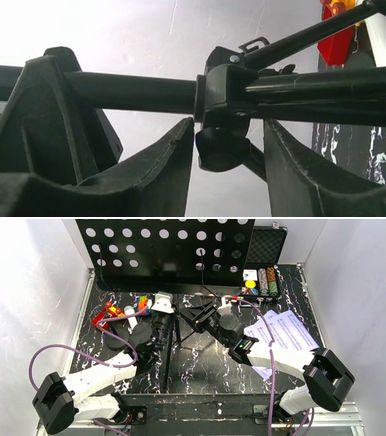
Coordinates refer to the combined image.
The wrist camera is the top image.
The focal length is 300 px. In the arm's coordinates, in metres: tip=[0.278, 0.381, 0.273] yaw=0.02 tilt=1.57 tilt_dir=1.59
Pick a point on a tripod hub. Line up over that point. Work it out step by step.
Tripod hub: pixel (227, 92)
Going straight down, the gripper lands at: (228, 127)
Offset right in the image ~ 0.020 m
Offset up in the image ~ 0.006 m
Image right, in the arm's axes = (cos(yaw), sin(yaw)) = (cos(0.02), sin(0.02)) = (1.000, 0.020)
Image up, in the arm's axes = (-sin(yaw), cos(yaw)) = (-0.020, 1.000)
Move = offset right * image right + offset up * image up = 0.020 * (1.000, 0.020) + 0.006 * (-0.020, 1.000) = (0.020, 0.006) m
Target = tip + move = (0.278, 0.381) + (0.020, 0.006) = (0.298, 0.387) m
Distance to move = sqrt(0.020**2 + 0.006**2) = 0.021 m
Lined up before moving (within 0.02 m)? 0.021 >= 0.02, so no
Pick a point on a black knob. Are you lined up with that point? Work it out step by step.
Black knob: pixel (224, 149)
Going straight down, the gripper lands at: (228, 127)
Offset right in the image ~ -0.001 m
Offset up in the image ~ -0.012 m
Image right, in the arm's axes = (cos(yaw), sin(yaw)) = (cos(0.02), sin(0.02)) = (1.000, 0.020)
Image up, in the arm's axes = (-sin(yaw), cos(yaw)) = (-0.020, 1.000)
Move = offset right * image right + offset up * image up = -0.001 * (1.000, 0.020) + (-0.012) * (-0.020, 1.000) = (-0.001, -0.012) m
Target = tip + move = (0.278, 0.381) + (-0.001, -0.012) = (0.277, 0.369) m
Distance to move = sqrt((-0.001)**2 + (-0.012)**2) = 0.012 m
Lined up (within 0.02 m)? 0.012 < 0.02, so yes
